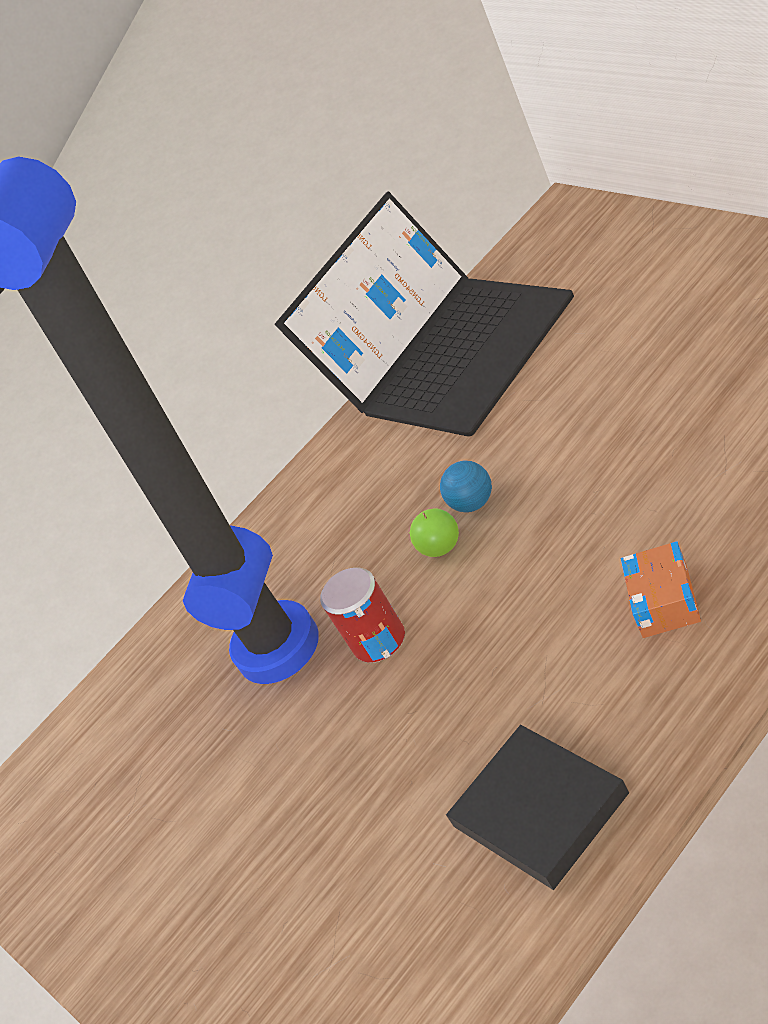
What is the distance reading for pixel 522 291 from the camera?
2.236 meters

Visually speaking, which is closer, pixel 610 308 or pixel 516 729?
pixel 516 729

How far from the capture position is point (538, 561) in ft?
6.084

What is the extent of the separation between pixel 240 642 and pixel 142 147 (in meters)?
3.639

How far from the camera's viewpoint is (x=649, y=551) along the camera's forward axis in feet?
5.671

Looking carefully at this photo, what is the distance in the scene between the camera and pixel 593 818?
1535mm

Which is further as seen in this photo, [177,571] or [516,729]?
[177,571]

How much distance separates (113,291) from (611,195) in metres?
2.529

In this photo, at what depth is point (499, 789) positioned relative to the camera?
5.264ft

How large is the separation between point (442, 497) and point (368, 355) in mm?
353

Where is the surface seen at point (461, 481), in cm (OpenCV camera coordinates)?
(10.3, -4.1, 191.7)

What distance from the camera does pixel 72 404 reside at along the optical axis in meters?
4.190

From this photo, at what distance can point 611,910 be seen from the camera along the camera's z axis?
1.484 meters

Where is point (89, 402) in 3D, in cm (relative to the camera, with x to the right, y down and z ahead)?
(-32.4, -12.0, 158.5)

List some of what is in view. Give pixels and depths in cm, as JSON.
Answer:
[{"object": "box", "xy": [660, 590], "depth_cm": 168.2}, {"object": "can", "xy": [362, 614], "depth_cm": 178.0}]

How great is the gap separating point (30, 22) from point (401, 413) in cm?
385.2

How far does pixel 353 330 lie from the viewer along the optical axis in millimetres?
2197
